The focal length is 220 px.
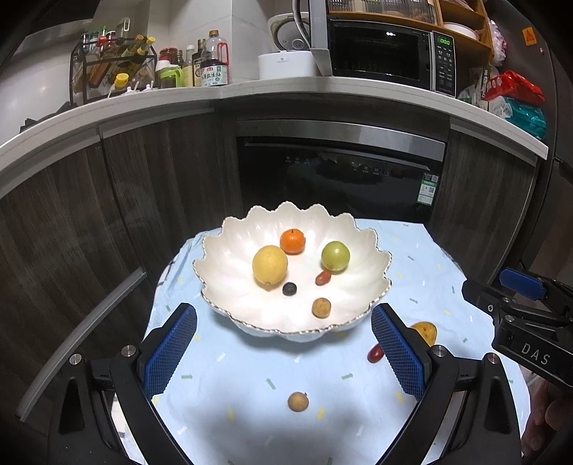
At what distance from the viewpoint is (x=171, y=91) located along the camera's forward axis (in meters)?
0.365

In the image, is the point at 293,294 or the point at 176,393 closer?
the point at 176,393

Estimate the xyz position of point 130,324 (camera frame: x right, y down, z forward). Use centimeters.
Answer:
(-38.6, 20.7, 43.1)

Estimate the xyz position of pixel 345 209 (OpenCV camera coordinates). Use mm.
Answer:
(176, -95, 605)

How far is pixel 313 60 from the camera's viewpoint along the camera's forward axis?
0.569 meters

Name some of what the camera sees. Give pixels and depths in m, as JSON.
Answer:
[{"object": "orange mandarin", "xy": [293, 241], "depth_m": 0.381}, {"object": "white scalloped bowl", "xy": [369, 247], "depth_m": 0.341}, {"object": "light blue cloth", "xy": [423, 265], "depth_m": 0.365}, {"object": "blueberry", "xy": [289, 289], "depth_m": 0.316}, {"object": "red grape", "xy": [375, 354], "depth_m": 0.227}, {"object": "yellow lemon", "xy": [269, 265], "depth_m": 0.309}]

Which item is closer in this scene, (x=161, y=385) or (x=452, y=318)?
(x=161, y=385)

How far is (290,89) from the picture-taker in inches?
17.44

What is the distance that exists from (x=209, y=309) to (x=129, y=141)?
1.229 ft

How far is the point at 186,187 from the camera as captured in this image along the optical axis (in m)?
0.538

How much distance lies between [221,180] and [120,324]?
520 mm

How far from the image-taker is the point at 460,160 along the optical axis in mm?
383

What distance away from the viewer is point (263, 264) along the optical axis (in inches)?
12.20

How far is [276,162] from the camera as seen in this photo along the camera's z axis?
604 mm

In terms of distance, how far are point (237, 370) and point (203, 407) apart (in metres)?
0.065

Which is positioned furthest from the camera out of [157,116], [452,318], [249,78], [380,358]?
[249,78]

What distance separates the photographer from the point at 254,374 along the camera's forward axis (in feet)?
0.732

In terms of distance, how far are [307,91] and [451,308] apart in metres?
0.541
